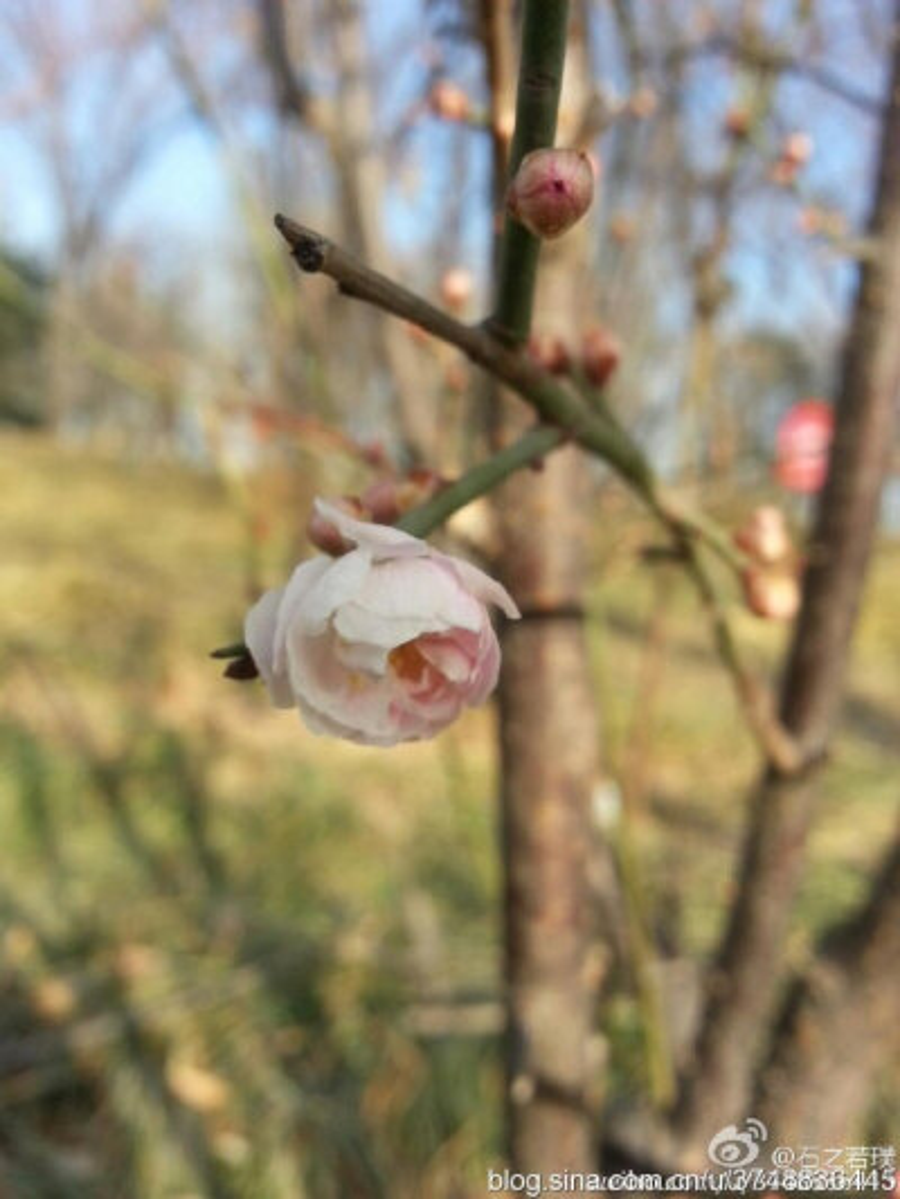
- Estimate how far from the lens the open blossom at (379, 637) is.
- 14.3 cm
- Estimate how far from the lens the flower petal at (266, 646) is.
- 14.5 cm
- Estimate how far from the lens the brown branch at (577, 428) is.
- 16.5 cm
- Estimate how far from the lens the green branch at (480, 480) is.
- 15.6 cm
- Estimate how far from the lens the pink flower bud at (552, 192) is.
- 13.7 cm
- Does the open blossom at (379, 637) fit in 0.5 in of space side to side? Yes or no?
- no
